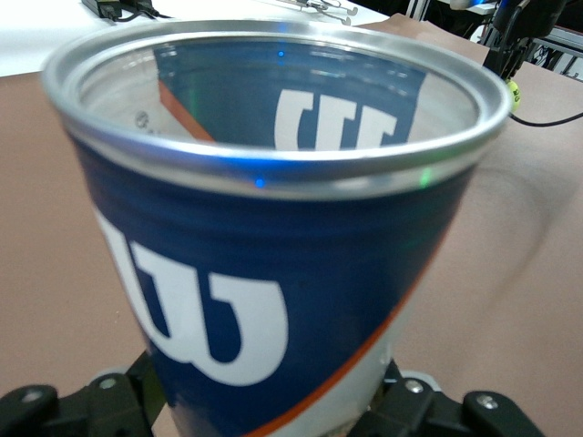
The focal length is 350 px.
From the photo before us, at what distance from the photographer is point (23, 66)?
0.498 metres

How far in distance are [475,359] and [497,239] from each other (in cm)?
15.0

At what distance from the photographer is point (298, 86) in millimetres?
131

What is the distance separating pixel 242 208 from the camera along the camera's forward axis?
0.065 meters

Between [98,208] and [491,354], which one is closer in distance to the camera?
[98,208]

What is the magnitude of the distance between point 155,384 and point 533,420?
0.243m

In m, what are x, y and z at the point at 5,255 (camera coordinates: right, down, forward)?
(-0.220, 0.025, 0.266)

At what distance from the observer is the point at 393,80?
0.392ft

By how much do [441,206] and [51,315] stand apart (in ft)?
0.861

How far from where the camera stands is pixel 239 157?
0.201 ft

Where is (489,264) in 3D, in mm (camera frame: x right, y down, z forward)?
(184, 40, 330)

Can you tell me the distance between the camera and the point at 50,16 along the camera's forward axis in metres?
0.656

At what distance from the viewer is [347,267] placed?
74 millimetres

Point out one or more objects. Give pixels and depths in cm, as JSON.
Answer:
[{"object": "can", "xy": [274, 228], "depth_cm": 6.7}]

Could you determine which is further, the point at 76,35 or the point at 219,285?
the point at 76,35

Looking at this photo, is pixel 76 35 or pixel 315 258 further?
pixel 76 35

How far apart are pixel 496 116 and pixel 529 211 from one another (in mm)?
376

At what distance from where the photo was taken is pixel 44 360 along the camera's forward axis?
217 mm
